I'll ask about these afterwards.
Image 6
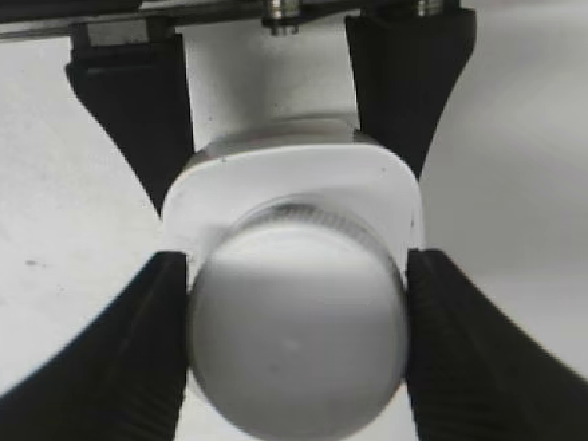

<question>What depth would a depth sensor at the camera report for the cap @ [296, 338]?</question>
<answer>~10.6 cm</answer>
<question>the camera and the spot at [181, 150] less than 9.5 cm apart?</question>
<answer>No</answer>
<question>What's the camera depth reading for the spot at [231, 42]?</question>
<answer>~24.2 cm</answer>
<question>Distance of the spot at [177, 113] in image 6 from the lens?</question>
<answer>~15.2 cm</answer>
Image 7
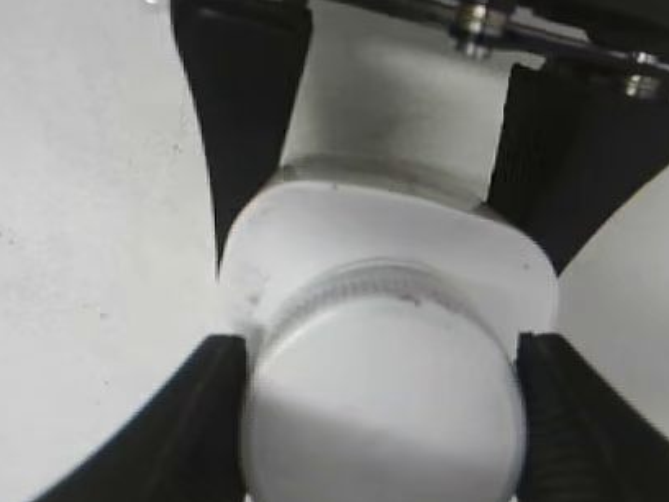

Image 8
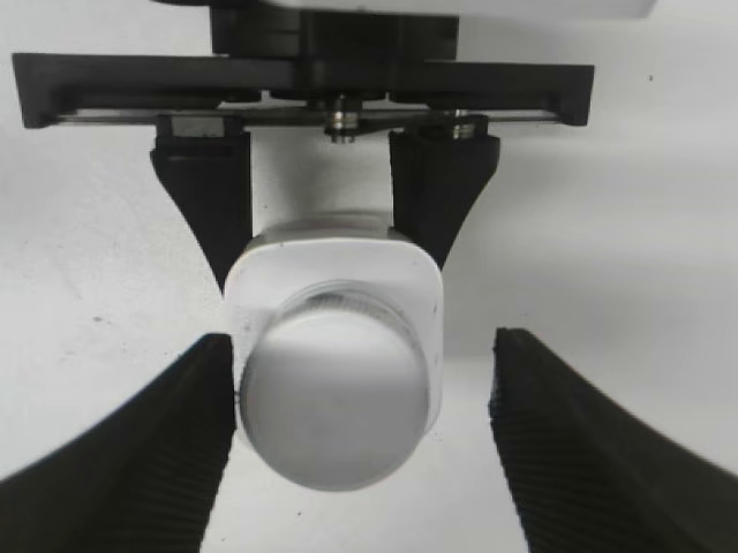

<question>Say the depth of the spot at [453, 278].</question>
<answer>~25.1 cm</answer>
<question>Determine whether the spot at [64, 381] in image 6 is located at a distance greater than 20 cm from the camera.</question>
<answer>No</answer>
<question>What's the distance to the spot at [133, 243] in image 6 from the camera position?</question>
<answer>~25.2 cm</answer>
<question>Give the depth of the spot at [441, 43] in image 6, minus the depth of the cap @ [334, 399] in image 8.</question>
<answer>3.6 cm</answer>
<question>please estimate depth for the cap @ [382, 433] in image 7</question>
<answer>~10.0 cm</answer>
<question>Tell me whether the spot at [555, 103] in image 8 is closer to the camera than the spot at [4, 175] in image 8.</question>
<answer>Yes</answer>
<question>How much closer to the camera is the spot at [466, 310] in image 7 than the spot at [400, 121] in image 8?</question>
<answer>5.1 cm</answer>
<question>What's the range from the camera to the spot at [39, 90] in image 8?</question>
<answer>~13.8 cm</answer>
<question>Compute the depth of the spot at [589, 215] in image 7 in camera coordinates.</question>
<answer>~15.2 cm</answer>
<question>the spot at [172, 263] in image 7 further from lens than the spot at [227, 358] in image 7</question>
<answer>Yes</answer>
